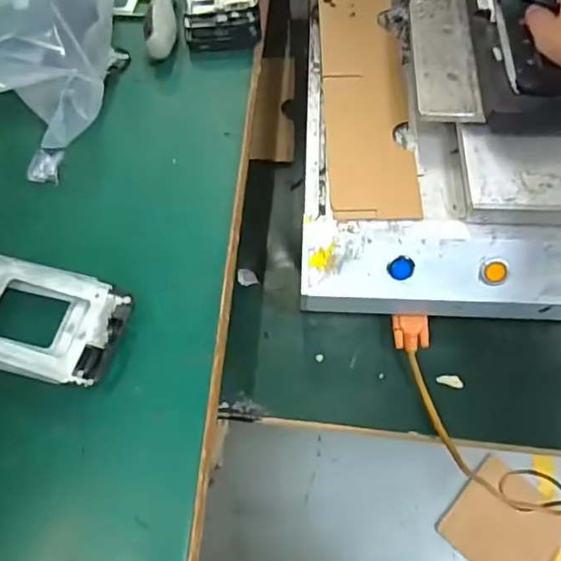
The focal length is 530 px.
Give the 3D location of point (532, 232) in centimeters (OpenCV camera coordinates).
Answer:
(21.3, -4.1, 45.2)

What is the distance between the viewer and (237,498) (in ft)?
3.413

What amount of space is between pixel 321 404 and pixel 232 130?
27.1 centimetres

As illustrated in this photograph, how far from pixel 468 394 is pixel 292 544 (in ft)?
2.159

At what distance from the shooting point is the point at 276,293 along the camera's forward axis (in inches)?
22.03

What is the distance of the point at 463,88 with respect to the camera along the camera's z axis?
1.542 feet

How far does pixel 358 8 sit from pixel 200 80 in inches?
7.97

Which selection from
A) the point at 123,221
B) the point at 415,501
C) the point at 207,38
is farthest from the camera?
the point at 415,501

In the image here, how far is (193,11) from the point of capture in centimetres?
51.5

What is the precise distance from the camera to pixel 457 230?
456 millimetres

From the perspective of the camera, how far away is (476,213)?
45.4 centimetres

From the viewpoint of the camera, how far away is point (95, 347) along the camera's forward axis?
14.91 inches

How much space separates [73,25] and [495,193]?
39.2 cm

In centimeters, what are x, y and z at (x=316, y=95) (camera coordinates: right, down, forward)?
(3.6, -18.6, 52.8)

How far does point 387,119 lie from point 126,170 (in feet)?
0.822

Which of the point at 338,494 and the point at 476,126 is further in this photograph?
the point at 338,494

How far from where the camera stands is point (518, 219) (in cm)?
44.7

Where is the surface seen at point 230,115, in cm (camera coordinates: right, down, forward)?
(-4.6, -15.2, 48.5)

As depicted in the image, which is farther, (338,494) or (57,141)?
(338,494)

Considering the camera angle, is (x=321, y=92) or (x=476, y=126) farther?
(x=321, y=92)

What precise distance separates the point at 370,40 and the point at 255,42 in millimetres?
126

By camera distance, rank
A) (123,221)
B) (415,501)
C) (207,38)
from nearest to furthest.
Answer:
(123,221) → (207,38) → (415,501)

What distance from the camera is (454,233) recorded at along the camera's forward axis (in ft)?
1.495
